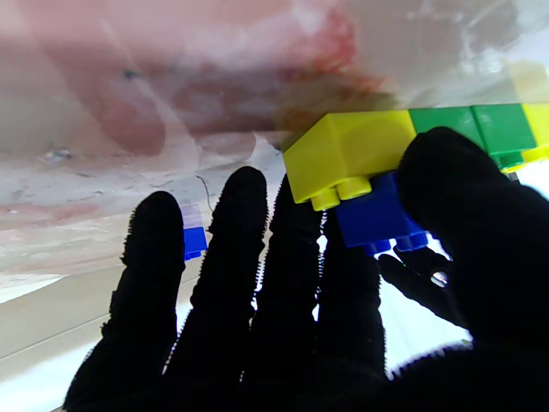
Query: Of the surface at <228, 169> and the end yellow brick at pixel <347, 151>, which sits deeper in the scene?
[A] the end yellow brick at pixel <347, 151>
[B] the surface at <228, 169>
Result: [B]
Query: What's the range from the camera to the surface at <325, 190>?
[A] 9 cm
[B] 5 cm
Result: [A]
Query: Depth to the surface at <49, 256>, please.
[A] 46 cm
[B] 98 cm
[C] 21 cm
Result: [C]
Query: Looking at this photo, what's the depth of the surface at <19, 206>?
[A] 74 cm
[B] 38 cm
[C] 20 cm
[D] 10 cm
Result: [D]
